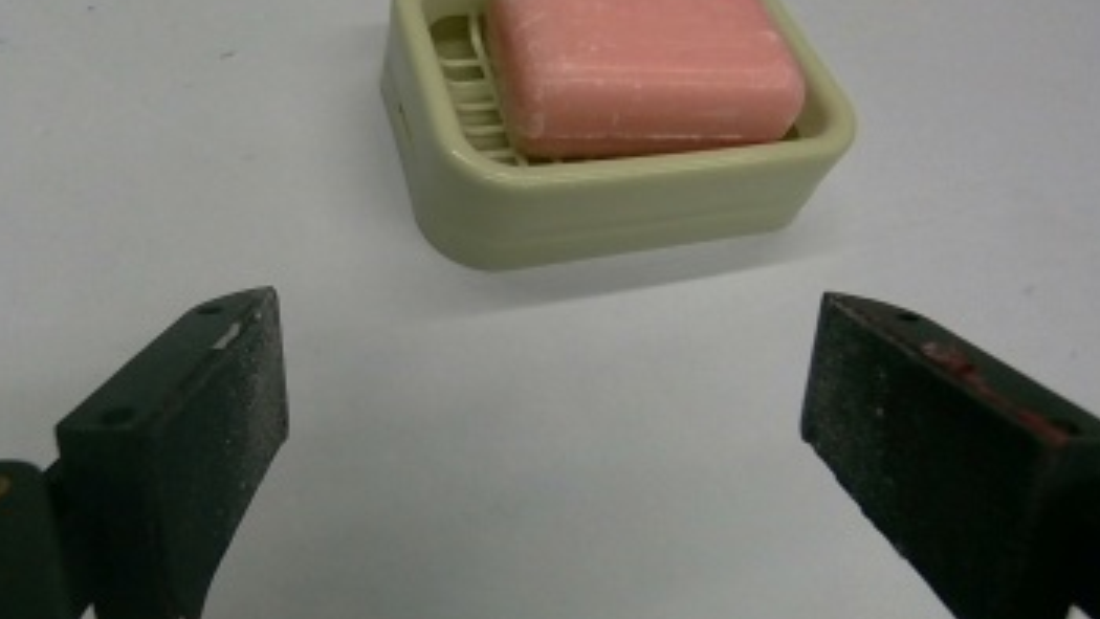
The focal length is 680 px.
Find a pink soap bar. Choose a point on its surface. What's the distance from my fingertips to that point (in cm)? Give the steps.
Where the fingertips would meet: pixel (536, 334), depth ~ 11.4 cm
Pink soap bar: pixel (642, 54), depth ~ 16.7 cm
Ahead = object depth - fingertip depth = 16.7 - 11.4 = 5.3 cm
Right of the fingertips ~ 3.1 cm
Down from the fingertips ~ -6.5 cm
Straight-line distance = sqrt(ahead**2 + right**2 + down**2) = sqrt(5.3**2 + 3.1**2 + (-6.5)**2) = 8.9 cm
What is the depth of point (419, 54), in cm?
17.3
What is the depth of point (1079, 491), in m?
0.063
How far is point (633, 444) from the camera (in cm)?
16.4
